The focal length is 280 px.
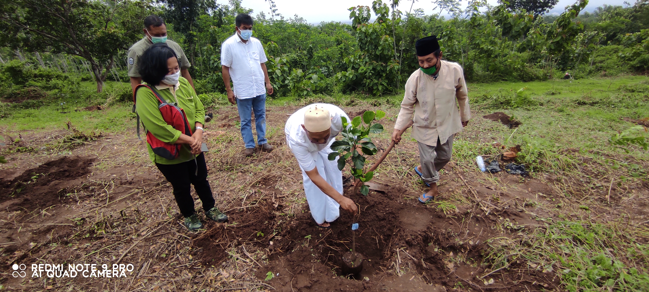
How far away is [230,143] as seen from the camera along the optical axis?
4.34 m

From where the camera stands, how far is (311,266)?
7.09ft

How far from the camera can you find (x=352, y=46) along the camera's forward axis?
41.3ft

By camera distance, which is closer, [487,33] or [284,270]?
[284,270]

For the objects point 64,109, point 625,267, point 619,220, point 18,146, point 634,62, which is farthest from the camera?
point 634,62

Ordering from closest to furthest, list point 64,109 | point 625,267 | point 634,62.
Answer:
point 625,267 < point 64,109 < point 634,62

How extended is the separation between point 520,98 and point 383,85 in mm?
3078

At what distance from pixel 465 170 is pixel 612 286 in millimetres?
1635

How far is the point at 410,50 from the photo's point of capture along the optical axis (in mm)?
8180

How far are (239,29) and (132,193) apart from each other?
2304 mm

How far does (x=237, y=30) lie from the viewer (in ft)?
11.2

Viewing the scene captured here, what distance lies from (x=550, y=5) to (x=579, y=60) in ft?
52.6

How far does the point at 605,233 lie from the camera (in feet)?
7.18

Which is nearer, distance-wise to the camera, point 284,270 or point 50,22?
point 284,270

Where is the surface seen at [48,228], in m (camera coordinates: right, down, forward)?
(-2.62, 0.78, 2.62)

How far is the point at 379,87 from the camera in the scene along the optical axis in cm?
736

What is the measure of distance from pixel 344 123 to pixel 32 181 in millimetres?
4165

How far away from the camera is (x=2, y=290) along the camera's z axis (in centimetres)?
202

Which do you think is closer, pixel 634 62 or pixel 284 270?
pixel 284 270

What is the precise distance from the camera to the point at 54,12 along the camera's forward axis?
7652 millimetres

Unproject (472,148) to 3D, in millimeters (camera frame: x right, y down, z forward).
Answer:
(2003, 31, 3730)

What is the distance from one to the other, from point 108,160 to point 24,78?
30.8 feet

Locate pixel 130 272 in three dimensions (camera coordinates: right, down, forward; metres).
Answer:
(-1.52, 0.99, 2.17)
